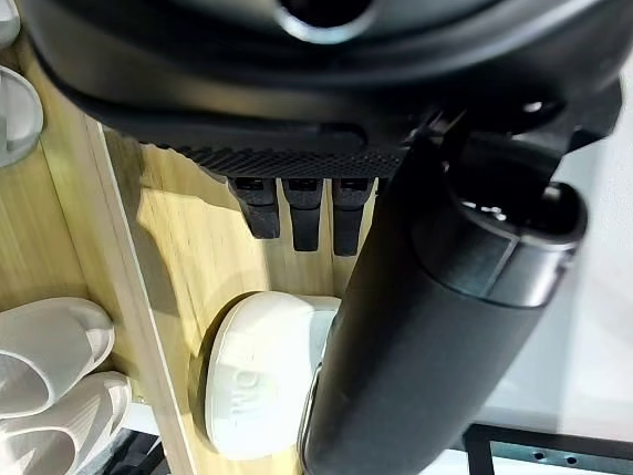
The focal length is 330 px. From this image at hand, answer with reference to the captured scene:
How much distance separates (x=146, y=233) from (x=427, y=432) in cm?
10.2

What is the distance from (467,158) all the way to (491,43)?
0.047 ft

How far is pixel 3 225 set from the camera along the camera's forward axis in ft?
1.159

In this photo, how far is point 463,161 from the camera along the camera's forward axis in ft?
0.159

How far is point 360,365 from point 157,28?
0.195 ft

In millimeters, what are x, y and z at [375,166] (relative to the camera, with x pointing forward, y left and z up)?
(79, -14, 17)

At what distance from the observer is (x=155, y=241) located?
120 millimetres

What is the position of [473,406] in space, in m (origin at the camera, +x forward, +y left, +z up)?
(0.061, -0.029, -0.031)

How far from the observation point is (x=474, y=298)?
47 mm

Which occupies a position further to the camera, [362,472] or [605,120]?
[362,472]

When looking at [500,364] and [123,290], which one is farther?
[123,290]

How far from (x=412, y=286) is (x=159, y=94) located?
0.048 metres

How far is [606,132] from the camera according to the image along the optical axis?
0.053m

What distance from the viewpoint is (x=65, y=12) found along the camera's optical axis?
0.045 m

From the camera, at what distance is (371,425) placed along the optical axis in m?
0.064

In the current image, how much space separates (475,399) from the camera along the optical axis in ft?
0.194

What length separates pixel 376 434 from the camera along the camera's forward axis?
0.213 feet

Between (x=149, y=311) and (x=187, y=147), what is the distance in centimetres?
7.5

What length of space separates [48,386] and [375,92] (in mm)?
405

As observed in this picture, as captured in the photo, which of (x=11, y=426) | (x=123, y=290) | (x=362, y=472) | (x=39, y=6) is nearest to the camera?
(x=39, y=6)

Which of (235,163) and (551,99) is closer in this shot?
(551,99)

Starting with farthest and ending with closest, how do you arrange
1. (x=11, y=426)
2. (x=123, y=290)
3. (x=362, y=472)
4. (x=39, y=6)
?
(x=11, y=426) → (x=123, y=290) → (x=362, y=472) → (x=39, y=6)

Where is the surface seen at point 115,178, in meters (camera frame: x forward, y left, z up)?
(0.105, 0.060, 0.018)
